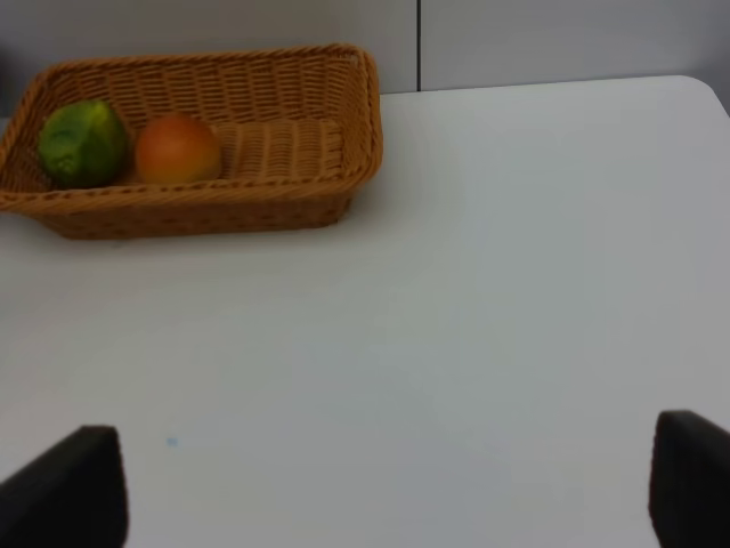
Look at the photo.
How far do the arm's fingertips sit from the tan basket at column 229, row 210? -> The fingertips are 411 millimetres from the tan basket at column 229, row 210.
